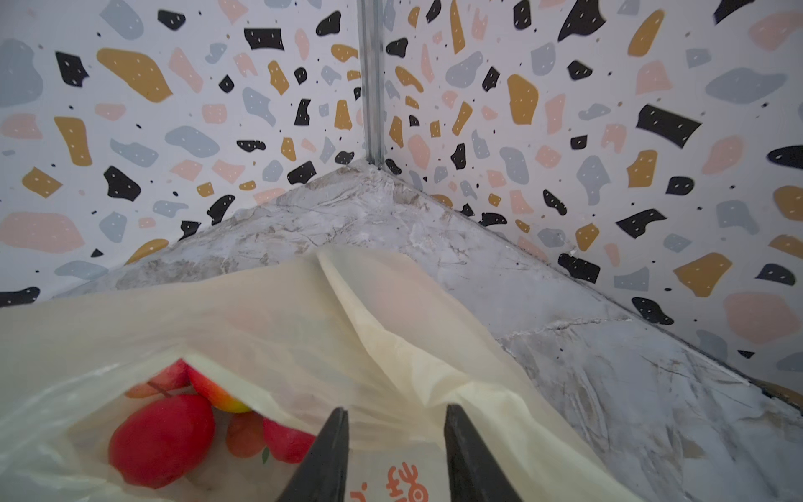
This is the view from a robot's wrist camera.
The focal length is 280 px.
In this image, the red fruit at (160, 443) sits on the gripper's left.
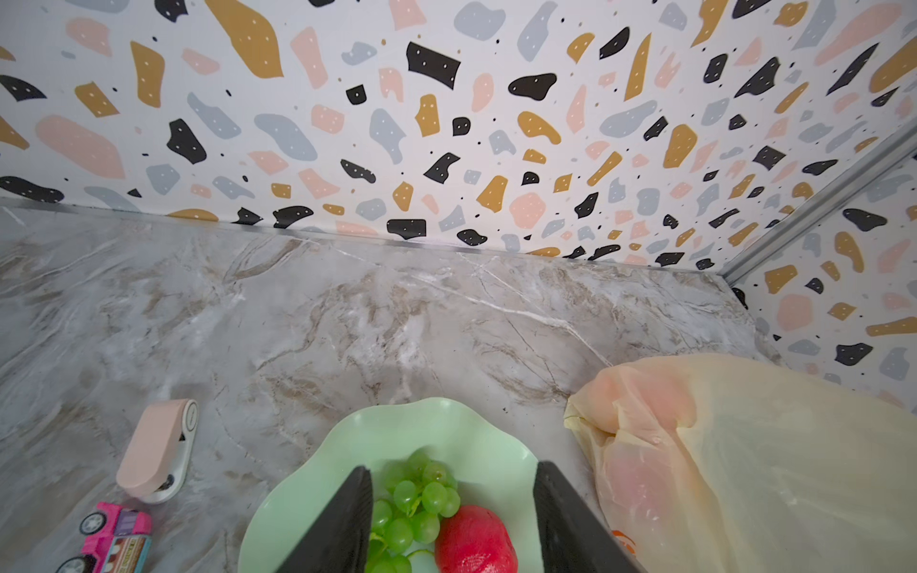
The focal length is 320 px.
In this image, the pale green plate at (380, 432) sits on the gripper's left.
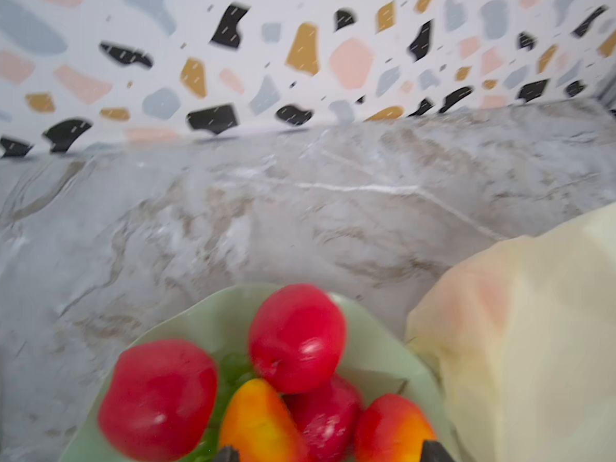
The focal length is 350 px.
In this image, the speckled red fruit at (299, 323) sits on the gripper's left.
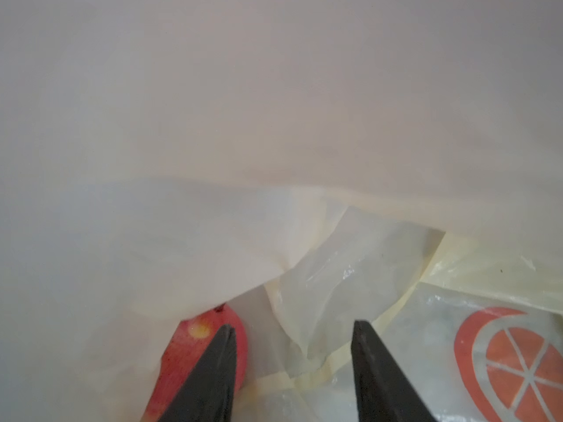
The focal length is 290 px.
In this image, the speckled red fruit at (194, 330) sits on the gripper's left.
